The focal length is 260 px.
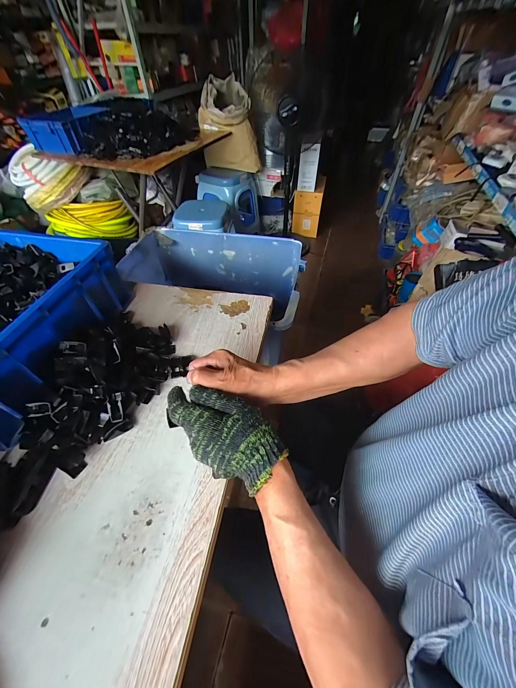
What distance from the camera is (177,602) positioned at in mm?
263

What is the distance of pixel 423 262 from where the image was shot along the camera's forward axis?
1.031 meters

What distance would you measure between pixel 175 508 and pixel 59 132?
1592 mm

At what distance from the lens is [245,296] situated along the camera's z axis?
1.808 ft

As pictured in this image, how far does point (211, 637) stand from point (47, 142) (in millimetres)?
1988

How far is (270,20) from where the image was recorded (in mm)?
1421

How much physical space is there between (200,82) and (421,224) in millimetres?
2107

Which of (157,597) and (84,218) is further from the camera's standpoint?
(84,218)

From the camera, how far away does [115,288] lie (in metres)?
0.494

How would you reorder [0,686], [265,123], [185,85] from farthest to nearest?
[185,85]
[265,123]
[0,686]

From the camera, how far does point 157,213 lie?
1940mm

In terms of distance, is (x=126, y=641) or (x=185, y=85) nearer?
(x=126, y=641)

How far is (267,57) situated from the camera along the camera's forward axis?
1371 millimetres

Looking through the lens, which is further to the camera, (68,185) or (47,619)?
(68,185)

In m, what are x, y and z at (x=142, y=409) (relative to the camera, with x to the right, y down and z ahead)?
(-0.175, 0.099, 0.397)

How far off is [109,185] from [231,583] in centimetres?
193.4

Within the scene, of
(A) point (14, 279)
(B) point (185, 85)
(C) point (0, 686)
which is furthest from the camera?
(B) point (185, 85)

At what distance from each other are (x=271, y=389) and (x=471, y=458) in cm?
20.2

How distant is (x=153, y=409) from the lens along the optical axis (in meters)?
0.398

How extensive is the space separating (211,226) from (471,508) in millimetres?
1429

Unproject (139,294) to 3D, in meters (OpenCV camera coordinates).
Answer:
(-0.255, -0.107, 0.565)

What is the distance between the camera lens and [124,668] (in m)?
0.235

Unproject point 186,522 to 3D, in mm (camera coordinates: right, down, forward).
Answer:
(-82, 207, 305)
